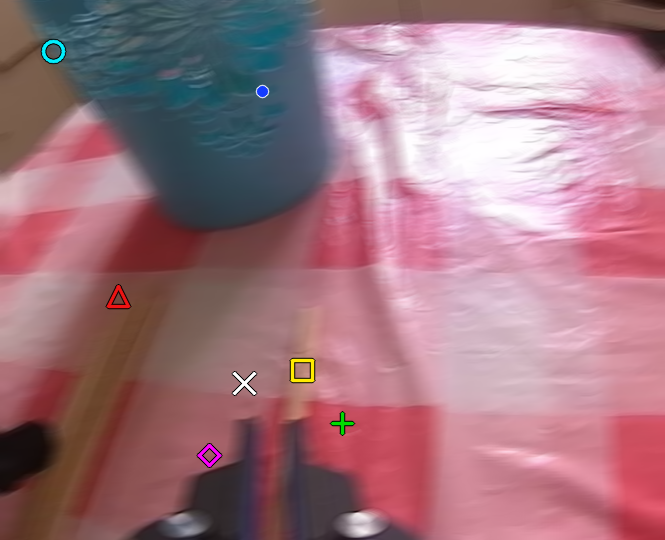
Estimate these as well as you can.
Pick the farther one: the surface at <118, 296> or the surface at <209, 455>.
the surface at <118, 296>
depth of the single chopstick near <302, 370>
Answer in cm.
roughly 15.0 cm
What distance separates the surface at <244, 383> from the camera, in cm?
roughly 15.3 cm
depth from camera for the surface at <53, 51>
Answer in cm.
roughly 15.0 cm
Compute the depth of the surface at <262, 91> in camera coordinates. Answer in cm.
roughly 16.9 cm
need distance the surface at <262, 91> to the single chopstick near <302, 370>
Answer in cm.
roughly 10.5 cm
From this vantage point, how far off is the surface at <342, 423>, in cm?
roughly 13.6 cm
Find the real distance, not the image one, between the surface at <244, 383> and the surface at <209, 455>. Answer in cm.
roughly 2.8 cm
